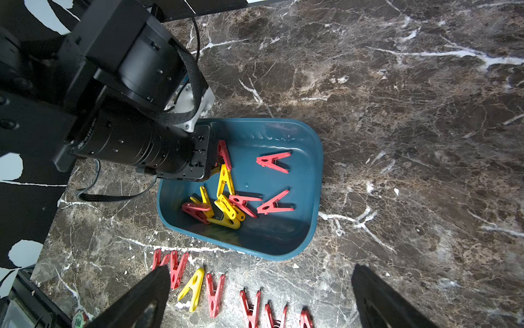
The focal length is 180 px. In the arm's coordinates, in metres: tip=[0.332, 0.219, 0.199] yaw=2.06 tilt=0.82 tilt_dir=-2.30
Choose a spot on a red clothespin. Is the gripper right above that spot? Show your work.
Red clothespin: at (266, 161)
Where the gripper would land: (298, 249)
Gap right in the picture ≈ -0.055 m
Gap up in the picture ≈ 0.121 m
Picture right, in the arm's axes = (cos(yaw), sin(yaw)) = (cos(2.06), sin(2.06)) = (-0.470, 0.883)
Picture up, in the arm's axes = (-sin(yaw), cos(yaw)) = (-0.883, -0.470)
Move = gap right × picture right + gap up × picture up = -0.055 × (-0.470, 0.883) + 0.121 × (-0.883, -0.470) = (-0.081, -0.105) m
New position = tip + move = (0.332, 0.219) + (-0.081, -0.105) = (0.251, 0.114) m
Length of the move = √((-0.081)² + (-0.105)²) = 0.133 m
Lined up (within 0.02 m)? 0.133 ≥ 0.02, so no
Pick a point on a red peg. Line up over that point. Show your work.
Red peg: at (241, 201)
Where the gripper would land: (298, 249)
Gap right in the picture ≈ -0.097 m
Gap up in the picture ≈ 0.061 m
Picture right, in the arm's axes = (cos(yaw), sin(yaw)) = (cos(2.06), sin(2.06)) = (-0.470, 0.883)
Picture up, in the arm's axes = (-sin(yaw), cos(yaw)) = (-0.883, -0.470)
Move = gap right × picture right + gap up × picture up = -0.097 × (-0.470, 0.883) + 0.061 × (-0.883, -0.470) = (-0.008, -0.114) m
New position = tip + move = (0.332, 0.219) + (-0.008, -0.114) = (0.324, 0.105) m
Length of the move = √((-0.008)² + (-0.114)²) = 0.114 m
Lined up before moving (within 0.02 m)? 0.114 ≥ 0.02, so no
